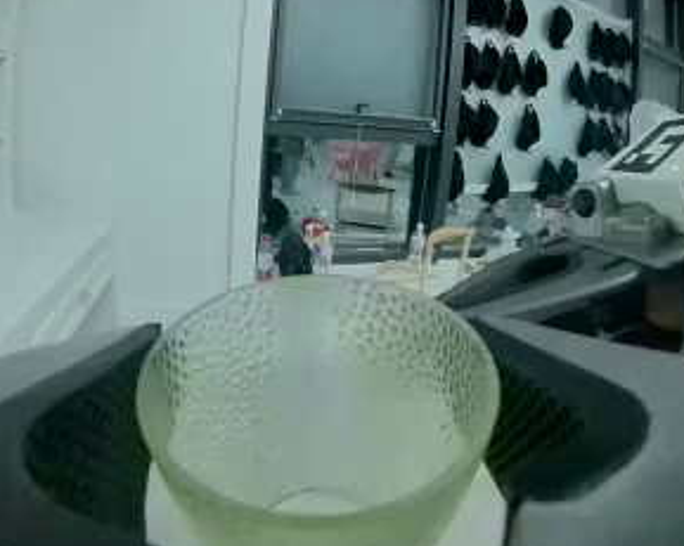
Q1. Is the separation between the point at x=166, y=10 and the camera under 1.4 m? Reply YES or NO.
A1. YES

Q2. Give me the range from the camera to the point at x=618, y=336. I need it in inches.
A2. Roughly 6.4 in

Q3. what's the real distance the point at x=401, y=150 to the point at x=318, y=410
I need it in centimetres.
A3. Roughly 179.1 cm

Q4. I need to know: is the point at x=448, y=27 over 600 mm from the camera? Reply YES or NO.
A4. YES

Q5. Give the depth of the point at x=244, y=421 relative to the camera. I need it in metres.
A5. Roughly 0.113 m

